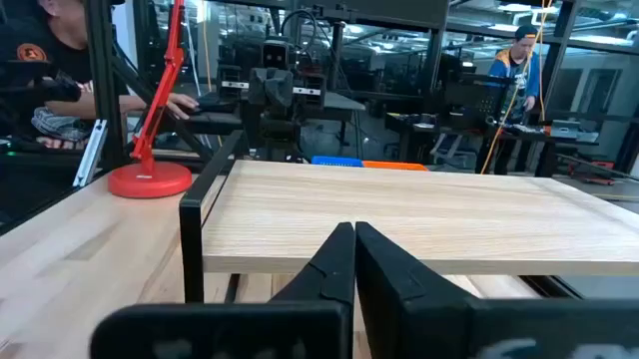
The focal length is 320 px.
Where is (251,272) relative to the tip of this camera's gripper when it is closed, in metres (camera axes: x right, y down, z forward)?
(-0.056, 0.036, 0.084)

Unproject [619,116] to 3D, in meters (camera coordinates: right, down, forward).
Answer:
(3.992, -0.894, 4.392)

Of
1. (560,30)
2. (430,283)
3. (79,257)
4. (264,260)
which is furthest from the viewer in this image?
(560,30)

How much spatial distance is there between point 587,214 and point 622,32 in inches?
216.81

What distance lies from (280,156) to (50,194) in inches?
18.21

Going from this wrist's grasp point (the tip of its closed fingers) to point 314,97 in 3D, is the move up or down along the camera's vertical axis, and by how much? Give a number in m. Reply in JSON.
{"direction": "up", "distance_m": 0.173}

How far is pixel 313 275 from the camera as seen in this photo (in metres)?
0.068

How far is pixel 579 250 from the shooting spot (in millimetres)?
238

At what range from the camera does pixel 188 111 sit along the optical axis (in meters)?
1.065

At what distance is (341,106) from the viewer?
1.193m

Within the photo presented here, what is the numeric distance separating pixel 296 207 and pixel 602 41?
558.1cm

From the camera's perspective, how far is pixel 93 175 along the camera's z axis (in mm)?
678

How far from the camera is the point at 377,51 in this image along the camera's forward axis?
369.2 cm

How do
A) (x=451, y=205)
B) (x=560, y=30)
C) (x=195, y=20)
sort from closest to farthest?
(x=451, y=205) < (x=195, y=20) < (x=560, y=30)

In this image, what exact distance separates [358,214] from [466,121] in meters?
2.586

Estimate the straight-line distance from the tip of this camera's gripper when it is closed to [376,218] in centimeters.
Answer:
15.1

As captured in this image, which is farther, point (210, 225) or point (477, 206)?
point (477, 206)

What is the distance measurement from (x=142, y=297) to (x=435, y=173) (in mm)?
370

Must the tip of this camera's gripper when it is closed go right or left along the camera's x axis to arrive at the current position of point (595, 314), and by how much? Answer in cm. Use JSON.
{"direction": "right", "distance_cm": 1.9}

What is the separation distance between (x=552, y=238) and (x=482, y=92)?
2625 millimetres

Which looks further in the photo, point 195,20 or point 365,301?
point 195,20

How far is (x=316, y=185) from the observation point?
12.42 inches

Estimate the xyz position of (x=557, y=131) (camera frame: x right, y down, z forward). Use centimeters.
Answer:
(205.0, -44.9, 286.3)

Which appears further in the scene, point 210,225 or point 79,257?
point 79,257

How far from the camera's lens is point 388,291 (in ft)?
0.219

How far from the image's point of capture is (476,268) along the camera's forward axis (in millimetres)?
213

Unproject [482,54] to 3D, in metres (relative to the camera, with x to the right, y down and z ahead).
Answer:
(1.833, -1.502, 3.803)
